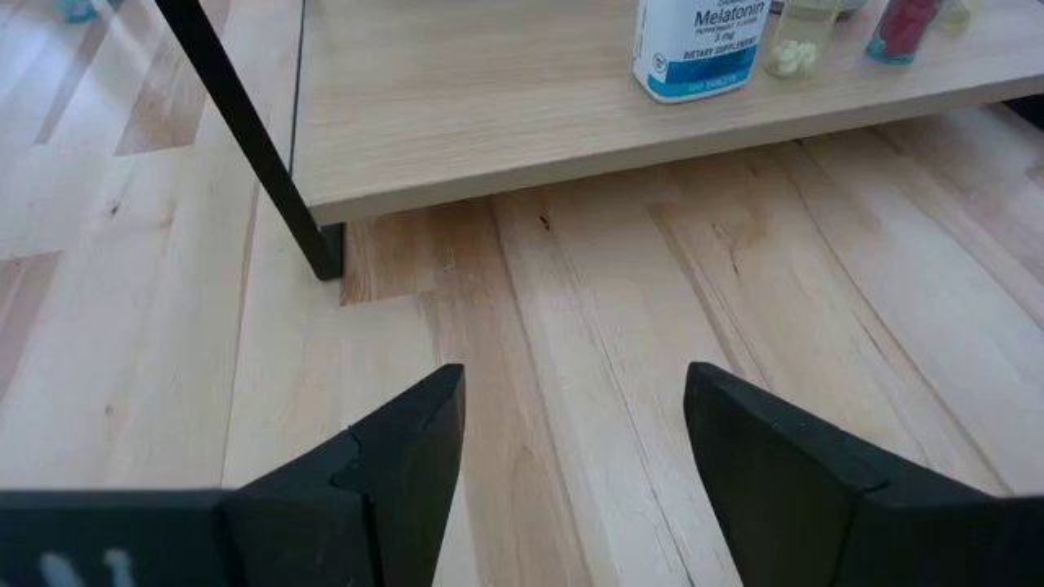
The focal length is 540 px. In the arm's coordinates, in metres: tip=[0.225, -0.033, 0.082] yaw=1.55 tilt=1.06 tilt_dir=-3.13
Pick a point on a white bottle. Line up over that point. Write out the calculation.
White bottle: at (697, 35)
Spot straight below the gripper: (582, 528)
Gap right in the image ≈ 0.056 m
Gap up in the image ≈ 0.165 m
Image right, in the arm's axes = (cos(yaw), sin(yaw)) = (cos(1.55), sin(1.55)) = (0.021, 1.000)
Image up, in the arm's axes = (-sin(yaw), cos(yaw)) = (-1.000, 0.021)
Move = gap right × image right + gap up × image up = 0.056 × (0.021, 1.000) + 0.165 × (-1.000, 0.021) = (-0.164, 0.059) m
Target = tip + move = (0.225, -0.033) + (-0.164, 0.059) = (0.061, 0.026) m
Distance to move = √((-0.164)² + 0.059²) = 0.174 m
Already lined up (within 0.02 m)? 0.174 ≥ 0.02, so no
